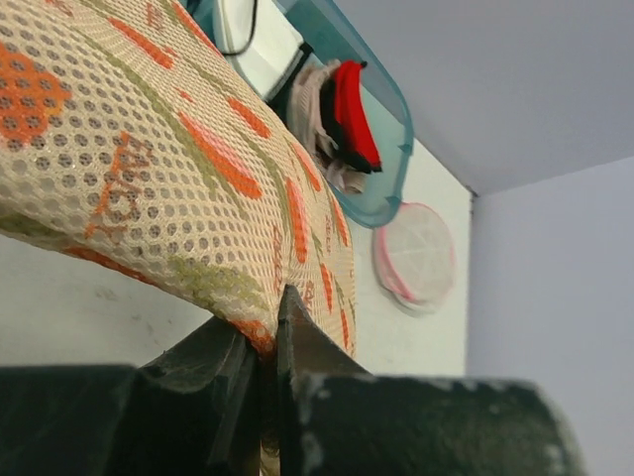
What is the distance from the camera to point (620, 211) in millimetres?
779

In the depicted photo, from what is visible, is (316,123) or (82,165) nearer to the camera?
(82,165)

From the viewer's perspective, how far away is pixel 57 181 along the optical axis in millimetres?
69

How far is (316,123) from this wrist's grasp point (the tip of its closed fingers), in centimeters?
37.7

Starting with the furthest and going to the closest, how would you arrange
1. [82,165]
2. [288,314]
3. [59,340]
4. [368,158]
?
1. [368,158]
2. [59,340]
3. [288,314]
4. [82,165]

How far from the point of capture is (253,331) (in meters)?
0.096

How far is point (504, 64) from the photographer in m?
0.675

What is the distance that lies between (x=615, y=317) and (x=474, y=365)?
0.242 metres

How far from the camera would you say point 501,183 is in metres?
0.941

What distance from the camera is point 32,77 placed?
0.222ft

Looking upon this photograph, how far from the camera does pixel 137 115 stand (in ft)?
0.279

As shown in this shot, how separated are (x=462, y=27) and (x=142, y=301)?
0.573 meters

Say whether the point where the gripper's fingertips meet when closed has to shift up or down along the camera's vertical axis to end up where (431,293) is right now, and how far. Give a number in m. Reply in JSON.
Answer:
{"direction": "down", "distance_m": 0.065}

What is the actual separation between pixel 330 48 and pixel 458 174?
1.542 ft

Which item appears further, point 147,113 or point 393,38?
point 393,38

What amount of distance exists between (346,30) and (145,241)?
1.878 ft

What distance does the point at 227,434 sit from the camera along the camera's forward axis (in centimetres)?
6.5

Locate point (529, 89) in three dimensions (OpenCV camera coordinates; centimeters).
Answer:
(33.8, -23.7, 71.1)

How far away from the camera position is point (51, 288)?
1.096 ft

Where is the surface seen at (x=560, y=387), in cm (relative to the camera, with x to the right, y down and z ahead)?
(39.2, 24.2, 71.5)

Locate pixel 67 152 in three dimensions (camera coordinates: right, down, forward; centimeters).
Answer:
(-4.3, -1.5, 7.1)

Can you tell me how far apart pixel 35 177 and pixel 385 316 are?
61.3cm

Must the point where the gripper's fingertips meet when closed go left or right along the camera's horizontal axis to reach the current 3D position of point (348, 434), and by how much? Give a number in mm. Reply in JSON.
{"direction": "right", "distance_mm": 19}

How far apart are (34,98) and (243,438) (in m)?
0.072

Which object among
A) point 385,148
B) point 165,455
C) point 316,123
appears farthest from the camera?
point 385,148

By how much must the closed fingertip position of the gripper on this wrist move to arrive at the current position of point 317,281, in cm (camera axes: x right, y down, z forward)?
(1.6, -0.2, 2.3)

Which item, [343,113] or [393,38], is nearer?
[343,113]
